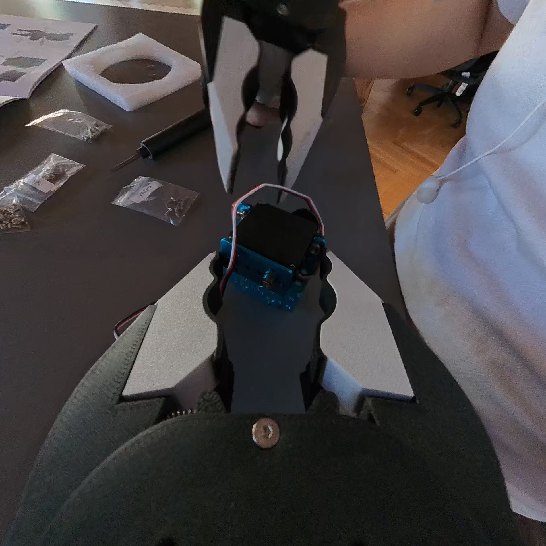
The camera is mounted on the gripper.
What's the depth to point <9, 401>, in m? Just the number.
0.13
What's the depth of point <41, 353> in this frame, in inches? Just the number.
6
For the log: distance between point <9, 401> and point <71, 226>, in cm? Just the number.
13
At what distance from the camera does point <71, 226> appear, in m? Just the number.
0.19
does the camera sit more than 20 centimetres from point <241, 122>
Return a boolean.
False
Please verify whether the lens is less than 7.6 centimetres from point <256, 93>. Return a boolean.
False
